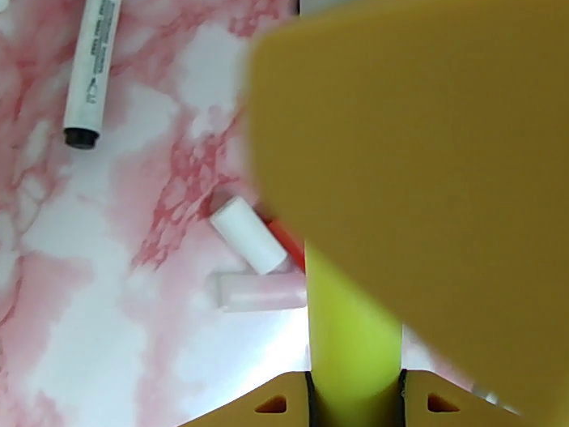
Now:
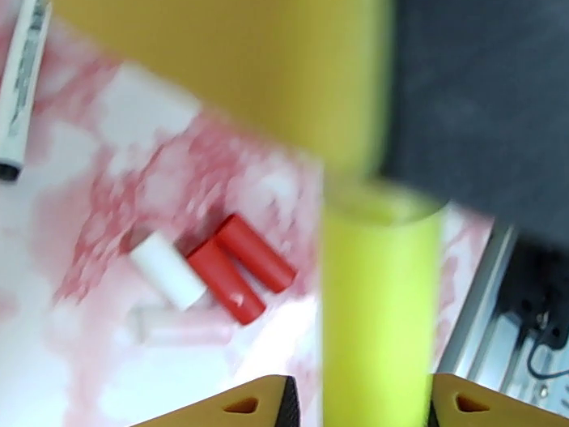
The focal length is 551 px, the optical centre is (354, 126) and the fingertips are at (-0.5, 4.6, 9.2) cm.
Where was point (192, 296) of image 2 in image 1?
[272, 261]
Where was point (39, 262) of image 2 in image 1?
[116, 228]
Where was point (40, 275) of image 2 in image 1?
[117, 242]
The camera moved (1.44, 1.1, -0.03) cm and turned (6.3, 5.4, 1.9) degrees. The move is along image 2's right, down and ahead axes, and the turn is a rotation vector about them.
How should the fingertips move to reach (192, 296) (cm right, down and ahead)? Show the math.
Match in image 1: (272, 261)
Lens distortion: too large to triangulate
Depth by eye ≈ 20.2 cm
Right of the camera ≈ -6.4 cm
Down from the camera ≈ 6.7 cm
From the fingertips = (right, down, depth) - fingertips = (-6.4, 6.7, 20.2) - (-0.5, 4.6, 9.2) = (-5.9, 2.1, 11.0) cm
If I closed now, would that point be between the fingertips? no
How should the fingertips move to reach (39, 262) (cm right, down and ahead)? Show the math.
Match in image 1: (116, 228)
Lens distortion: too large to triangulate
Depth by eye ≈ 18.2 cm
Right of the camera ≈ -12.4 cm
Down from the camera ≈ 5.3 cm
From the fingertips = (right, down, depth) - fingertips = (-12.4, 5.3, 18.2) - (-0.5, 4.6, 9.2) = (-11.9, 0.7, 9.0) cm
If I closed now, would that point be between the fingertips? no
